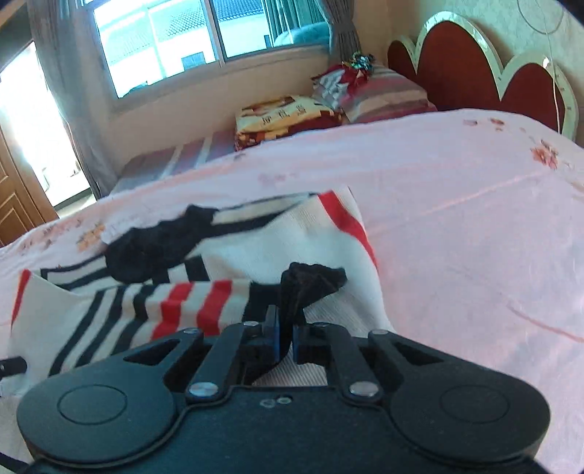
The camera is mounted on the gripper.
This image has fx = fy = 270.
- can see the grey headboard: NO.
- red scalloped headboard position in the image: (475, 73)
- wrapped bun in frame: NO.
